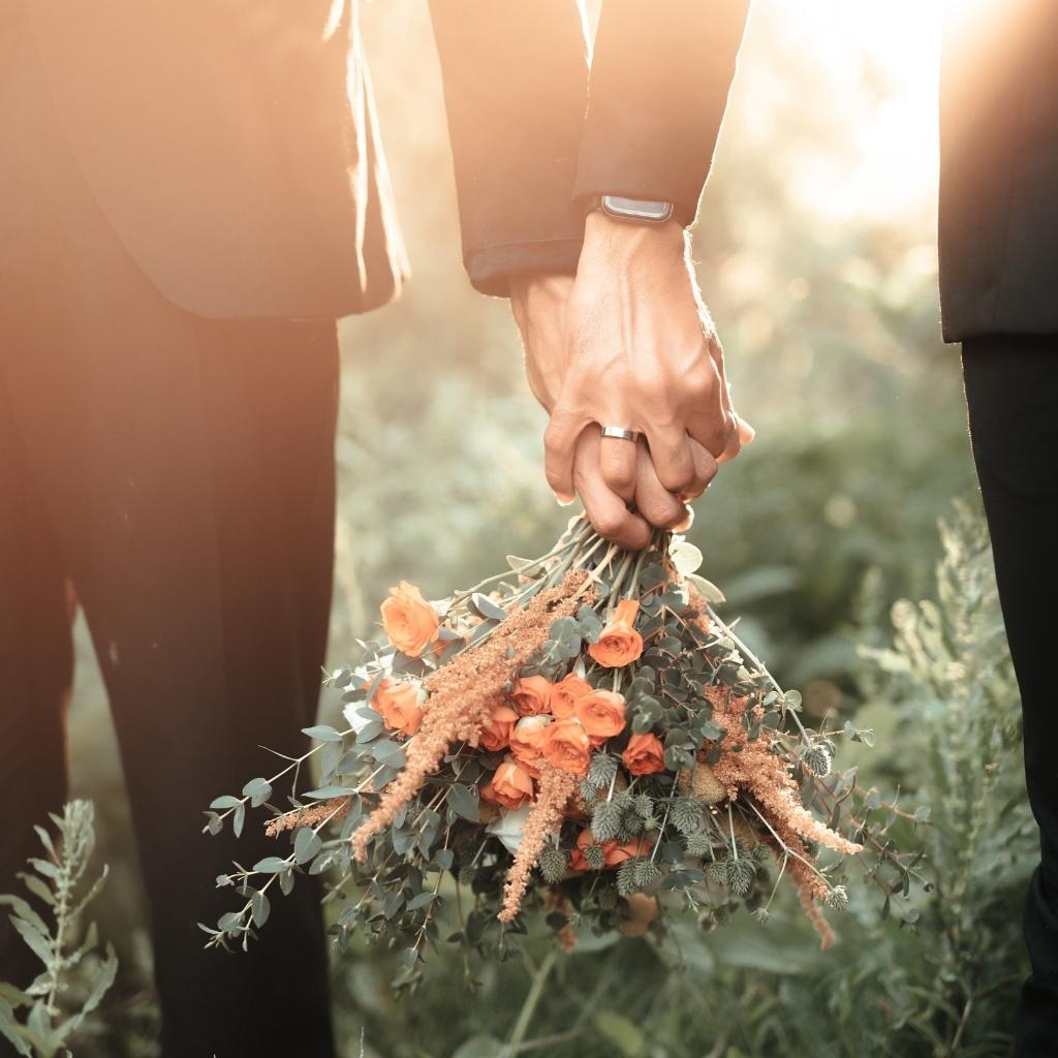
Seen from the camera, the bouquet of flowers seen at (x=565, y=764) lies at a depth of 1.014 m.
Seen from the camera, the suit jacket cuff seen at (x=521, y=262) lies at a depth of 1.190 m.
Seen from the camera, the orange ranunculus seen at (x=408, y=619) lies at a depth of 1.073 m.
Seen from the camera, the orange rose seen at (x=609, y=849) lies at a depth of 1.051 m.
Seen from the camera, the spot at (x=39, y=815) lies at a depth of 1.301 m.
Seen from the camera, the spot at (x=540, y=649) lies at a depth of 1.062 m.
